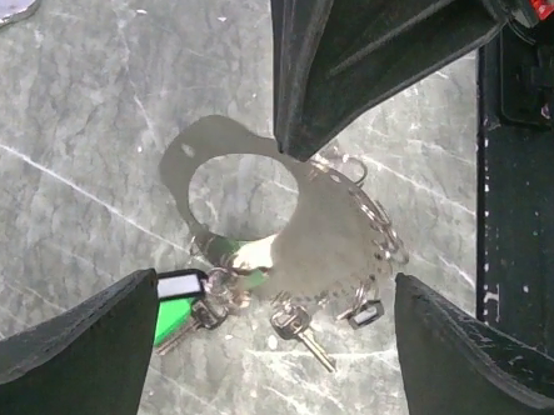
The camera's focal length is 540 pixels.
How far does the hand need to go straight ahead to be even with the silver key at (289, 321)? 3.6 in or so.
